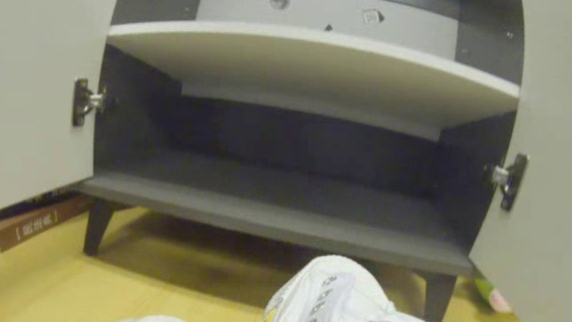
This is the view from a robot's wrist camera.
From the viewpoint of this shot, is the open shoe cabinet at (309, 211) under 20 centimetres away?
no

Estimate the distance that separates the surface at (461, 286) and the open shoe cabinet at (309, 211). No need to be exact. Don't use digits.
thirty-one centimetres

Tell me the distance from the camera to the surface at (129, 247). No need to be exact. Don't use digits.
thirty-six centimetres

Find the distance between the surface at (347, 221) and the surface at (106, 204). No need to be exact. Don't use digits.
twenty-six centimetres

Between the surface at (465, 47) and the surface at (129, 247), what's the distance? No need to be exact. Don't use digits.
fifty-nine centimetres

Please report the distance between the lens and the surface at (347, 221). No need to be exact. Don't use digits.
thirty-one centimetres

